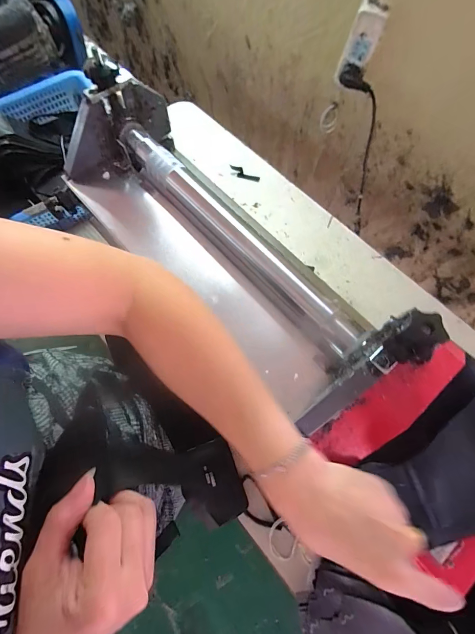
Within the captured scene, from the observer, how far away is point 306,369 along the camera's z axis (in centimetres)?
38.6

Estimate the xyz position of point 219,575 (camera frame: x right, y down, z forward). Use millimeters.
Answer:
(-66, 931, 1122)

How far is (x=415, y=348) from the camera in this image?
27.2 cm

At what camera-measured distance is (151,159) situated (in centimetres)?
47.7

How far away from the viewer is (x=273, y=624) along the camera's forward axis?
3.528 feet

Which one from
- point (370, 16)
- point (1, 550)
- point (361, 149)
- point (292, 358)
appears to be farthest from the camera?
point (361, 149)

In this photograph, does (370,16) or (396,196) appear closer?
(370,16)

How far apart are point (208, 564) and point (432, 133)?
57.43 inches

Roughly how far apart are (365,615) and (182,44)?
1.540 m

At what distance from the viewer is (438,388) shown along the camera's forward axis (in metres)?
0.318

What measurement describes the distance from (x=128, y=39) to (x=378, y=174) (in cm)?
121.9

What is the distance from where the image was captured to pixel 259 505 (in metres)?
0.498

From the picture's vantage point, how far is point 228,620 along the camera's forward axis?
3.542ft

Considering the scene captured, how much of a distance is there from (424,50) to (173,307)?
709 millimetres

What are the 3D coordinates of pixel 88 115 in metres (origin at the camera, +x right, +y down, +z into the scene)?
(-0.222, -0.298, 0.468)

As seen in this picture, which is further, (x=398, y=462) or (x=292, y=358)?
(x=292, y=358)

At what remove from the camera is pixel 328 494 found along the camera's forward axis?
0.736ft

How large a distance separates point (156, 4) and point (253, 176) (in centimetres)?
78.8

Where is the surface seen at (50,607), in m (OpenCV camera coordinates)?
(-0.107, 0.166, 0.176)

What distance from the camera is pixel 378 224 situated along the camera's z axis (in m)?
0.951

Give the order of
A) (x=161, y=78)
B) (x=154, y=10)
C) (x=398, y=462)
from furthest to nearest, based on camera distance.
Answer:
1. (x=161, y=78)
2. (x=154, y=10)
3. (x=398, y=462)

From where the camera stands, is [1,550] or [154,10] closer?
[1,550]

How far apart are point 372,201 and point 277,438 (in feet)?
2.862
